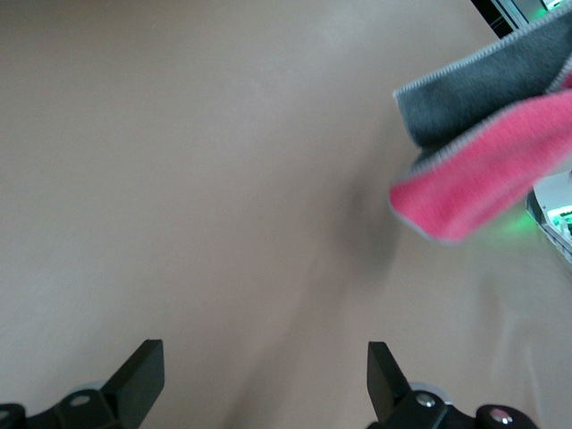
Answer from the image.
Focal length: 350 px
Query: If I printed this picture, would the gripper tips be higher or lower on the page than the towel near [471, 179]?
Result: The gripper tips are lower in the picture.
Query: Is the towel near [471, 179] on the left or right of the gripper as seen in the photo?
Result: Right for the towel near [471, 179].
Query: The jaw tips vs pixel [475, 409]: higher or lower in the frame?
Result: In the frame, the jaw tips appear higher than pixel [475, 409].
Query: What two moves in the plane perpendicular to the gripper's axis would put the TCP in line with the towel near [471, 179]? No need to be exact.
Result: Go 16 cm to the right and 8 cm up.
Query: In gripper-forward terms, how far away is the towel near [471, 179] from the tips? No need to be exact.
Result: 12 cm from the fingertips.
